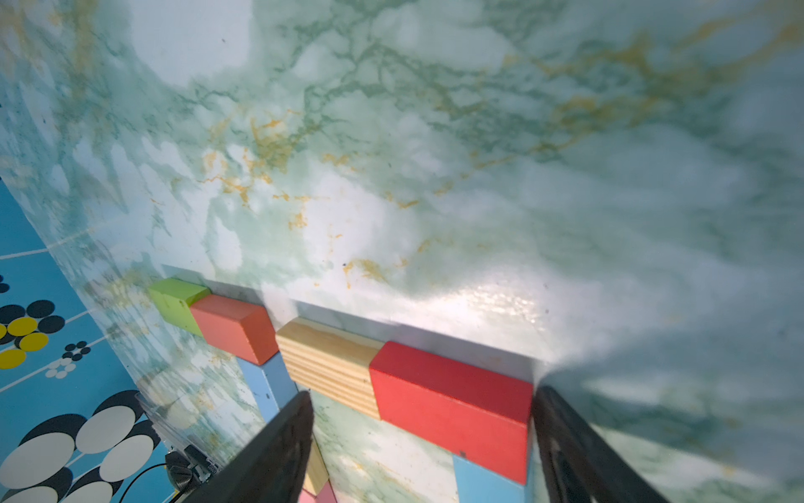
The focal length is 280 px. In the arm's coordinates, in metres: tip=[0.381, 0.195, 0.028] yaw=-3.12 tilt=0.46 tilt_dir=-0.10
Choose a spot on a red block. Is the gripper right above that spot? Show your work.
Red block: pixel (448, 404)
Spot straight below the gripper: (425, 393)
Error right in the image ≈ 0.008 m
Error up in the image ≈ 0.000 m
Image right, in the arm's axes = (cos(yaw), sin(yaw)) = (cos(-3.12), sin(-3.12)) = (-1.000, -0.022)
Image up, in the arm's axes = (-sin(yaw), cos(yaw)) = (0.022, -1.000)
Move = error right * image right + error up * image up = 0.008 * (-1.000, -0.022) + 0.000 * (0.022, -1.000) = (-0.008, 0.000) m
Target = tip + move = (0.381, 0.195) + (-0.008, 0.000) = (0.373, 0.195) m
Length of the move = sqrt((-0.008)^2 + 0.000^2) = 0.008 m
Lined up (within 0.02 m)? 0.008 < 0.02, so yes
